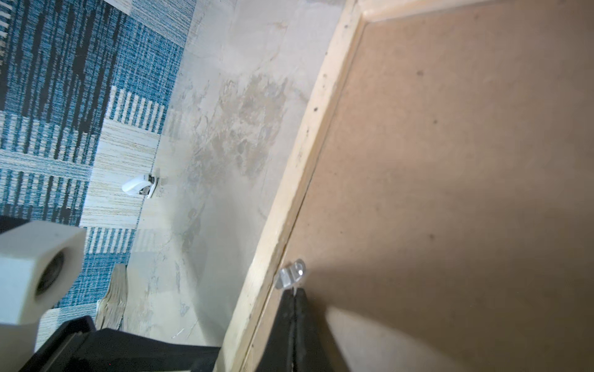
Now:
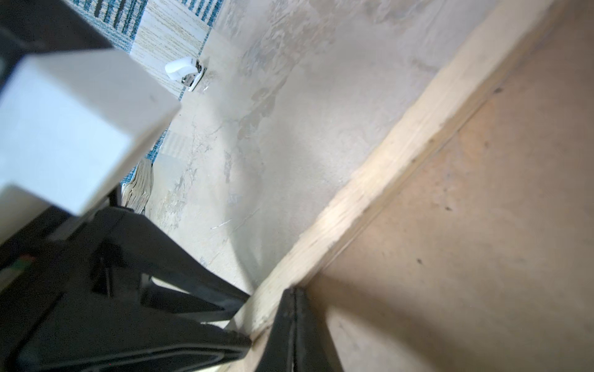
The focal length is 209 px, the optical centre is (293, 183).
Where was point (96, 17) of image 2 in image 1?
[56, 159]
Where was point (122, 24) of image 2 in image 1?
[80, 157]
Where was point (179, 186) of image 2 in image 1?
[148, 293]
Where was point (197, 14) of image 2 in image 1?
[146, 129]
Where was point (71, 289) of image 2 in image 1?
out of view
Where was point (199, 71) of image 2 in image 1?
[152, 182]
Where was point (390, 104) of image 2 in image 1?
[251, 240]
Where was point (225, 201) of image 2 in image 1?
[179, 310]
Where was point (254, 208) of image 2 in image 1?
[195, 317]
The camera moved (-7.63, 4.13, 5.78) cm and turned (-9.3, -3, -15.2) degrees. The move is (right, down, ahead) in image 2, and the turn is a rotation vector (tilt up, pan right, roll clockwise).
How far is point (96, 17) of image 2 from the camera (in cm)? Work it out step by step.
Match in image 1: (56, 159)
Lens distortion: small, but non-square pixels can throw off triangulation
Estimated depth ~ 38.7 cm
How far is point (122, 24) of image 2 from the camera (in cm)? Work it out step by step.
Match in image 1: (80, 157)
Lens distortion: small, but non-square pixels can throw off triangulation
Estimated depth ~ 40.6 cm
